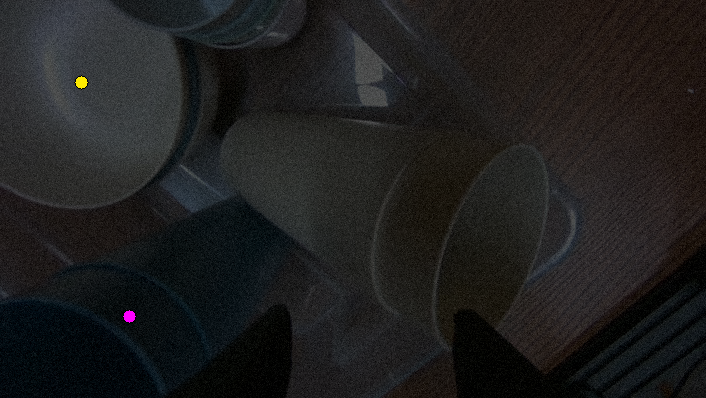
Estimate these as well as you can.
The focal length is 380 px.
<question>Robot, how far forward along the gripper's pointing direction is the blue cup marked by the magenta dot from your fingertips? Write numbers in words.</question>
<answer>four centimetres</answer>
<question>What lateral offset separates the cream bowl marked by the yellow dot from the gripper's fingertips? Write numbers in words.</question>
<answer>left twenty-three centimetres</answer>
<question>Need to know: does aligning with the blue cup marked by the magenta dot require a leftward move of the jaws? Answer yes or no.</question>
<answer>yes</answer>
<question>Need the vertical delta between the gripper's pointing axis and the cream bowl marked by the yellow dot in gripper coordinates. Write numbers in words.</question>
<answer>up two centimetres</answer>
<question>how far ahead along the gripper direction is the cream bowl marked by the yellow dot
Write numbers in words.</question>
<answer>twenty-two centimetres</answer>
